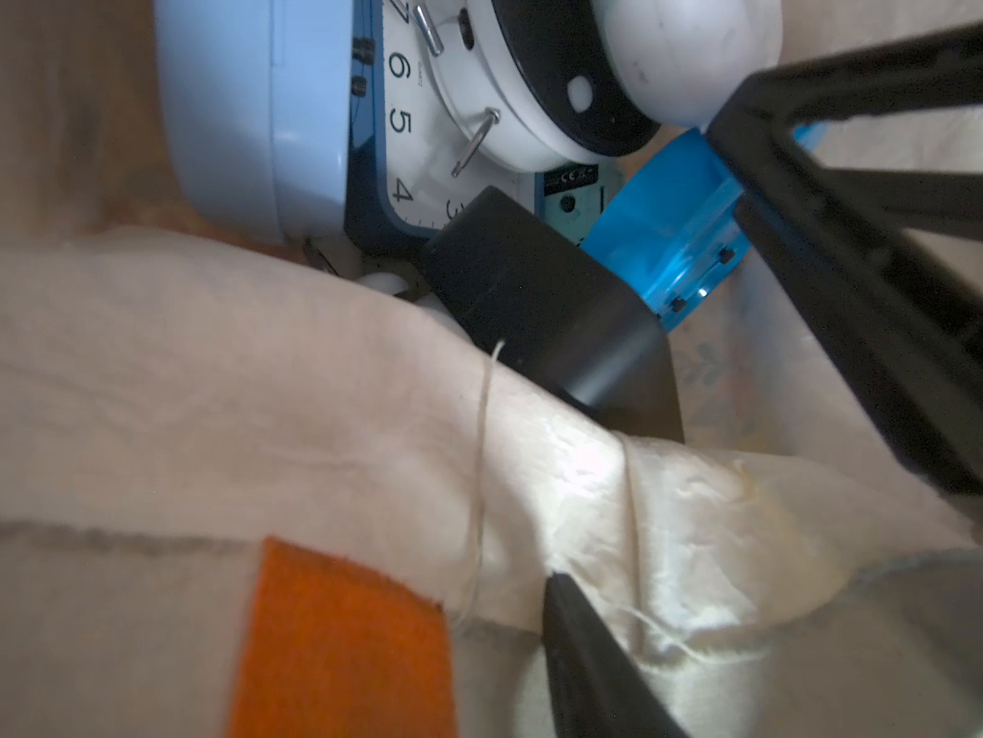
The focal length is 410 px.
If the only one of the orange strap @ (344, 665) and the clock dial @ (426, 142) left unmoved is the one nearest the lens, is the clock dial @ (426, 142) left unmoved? no
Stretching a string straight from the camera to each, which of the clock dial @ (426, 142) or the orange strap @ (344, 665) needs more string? the clock dial
